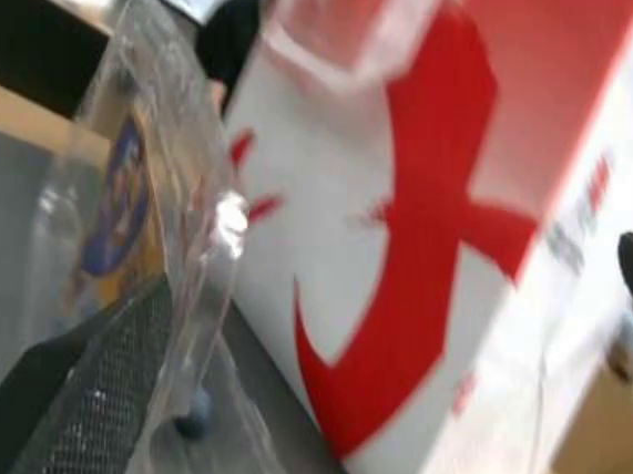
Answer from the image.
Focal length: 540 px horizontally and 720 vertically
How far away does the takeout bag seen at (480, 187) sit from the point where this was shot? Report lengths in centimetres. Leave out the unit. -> 27.8
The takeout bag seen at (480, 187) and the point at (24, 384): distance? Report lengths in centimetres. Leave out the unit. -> 23.8
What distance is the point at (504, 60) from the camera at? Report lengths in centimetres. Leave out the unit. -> 27.6
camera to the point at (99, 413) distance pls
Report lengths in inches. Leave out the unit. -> 3.4
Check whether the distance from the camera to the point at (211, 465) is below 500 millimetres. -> Yes.
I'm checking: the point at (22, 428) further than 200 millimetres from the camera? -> No.
